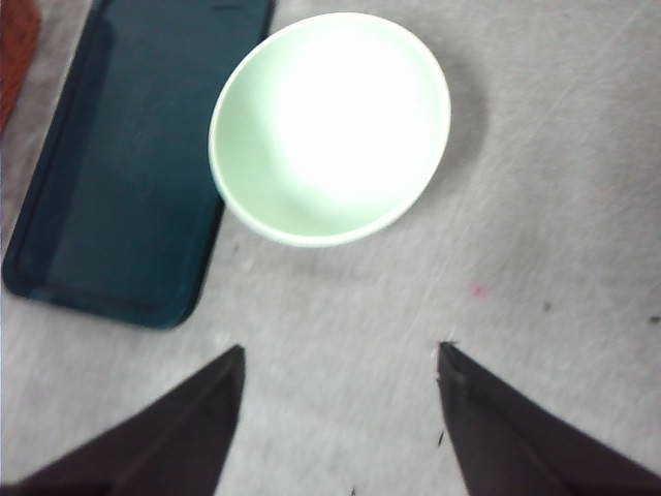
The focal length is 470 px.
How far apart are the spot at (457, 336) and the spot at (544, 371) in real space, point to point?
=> 4.9 cm
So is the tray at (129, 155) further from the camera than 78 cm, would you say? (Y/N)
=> N
